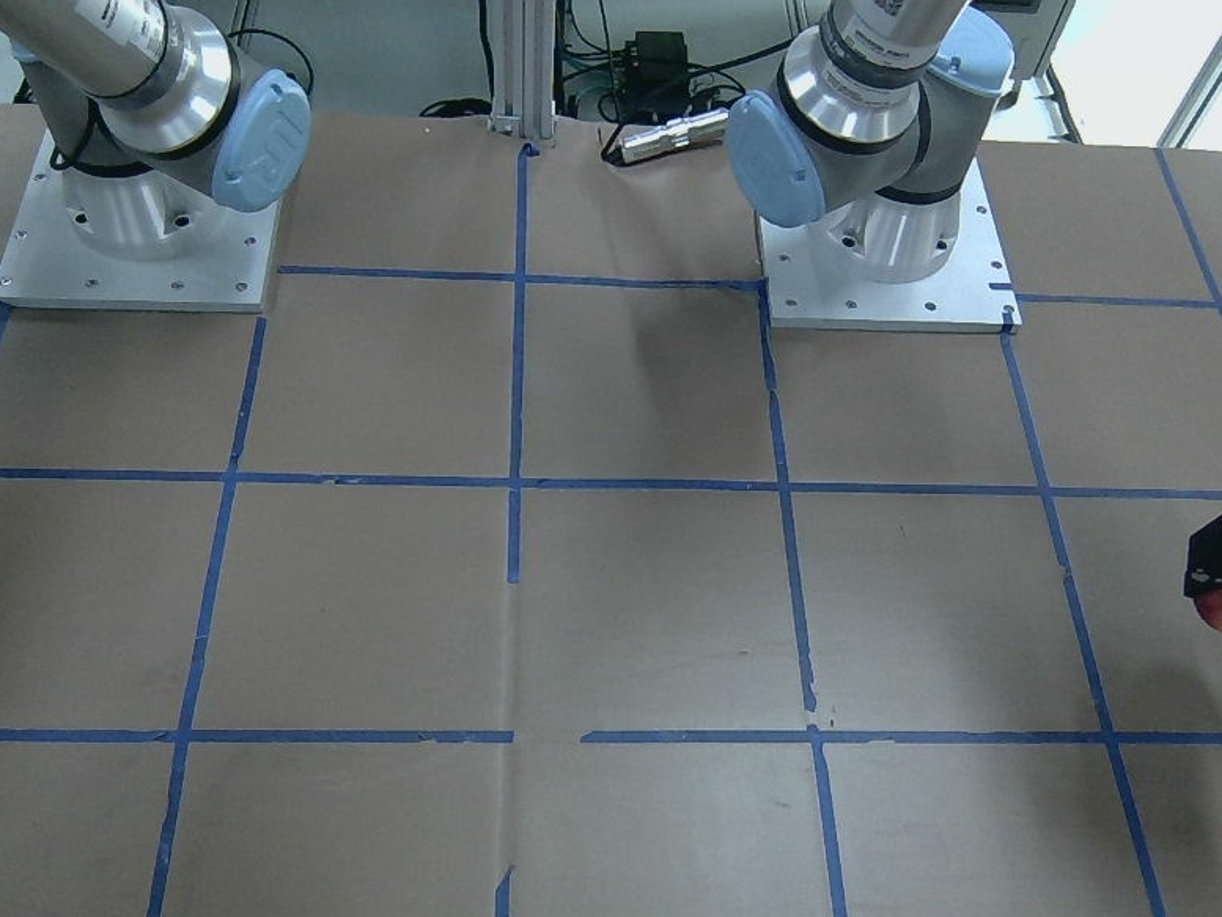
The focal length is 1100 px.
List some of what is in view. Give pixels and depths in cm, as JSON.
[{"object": "aluminium frame post", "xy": [522, 29], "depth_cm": 108.6}, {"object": "black power adapter", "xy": [655, 60], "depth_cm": 223.3}]
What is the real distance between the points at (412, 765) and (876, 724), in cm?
36.6
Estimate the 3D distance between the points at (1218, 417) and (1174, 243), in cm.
23.1
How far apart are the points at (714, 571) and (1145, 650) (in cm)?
36.5
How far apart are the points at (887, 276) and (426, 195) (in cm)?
48.1
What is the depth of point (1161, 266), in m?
1.143
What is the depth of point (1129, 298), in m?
1.117
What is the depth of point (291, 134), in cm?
91.6
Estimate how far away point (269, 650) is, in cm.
87.8
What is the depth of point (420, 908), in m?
0.782
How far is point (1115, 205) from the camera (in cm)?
118.4
